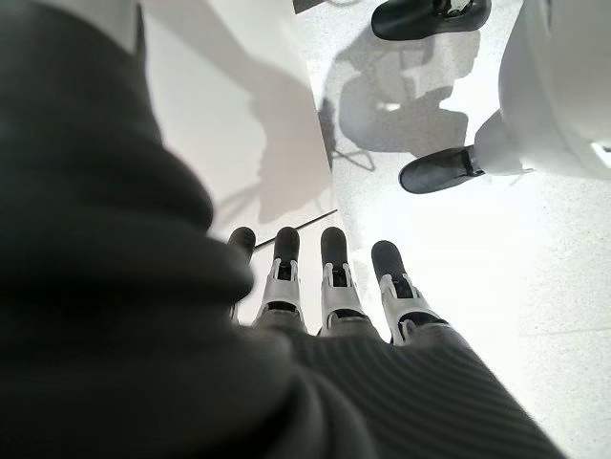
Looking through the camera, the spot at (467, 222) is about 51 cm away.
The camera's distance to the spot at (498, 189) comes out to 49 cm.
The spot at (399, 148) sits 53 cm from the camera.
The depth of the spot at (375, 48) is 52 cm.
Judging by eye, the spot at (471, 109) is 49 cm from the camera.
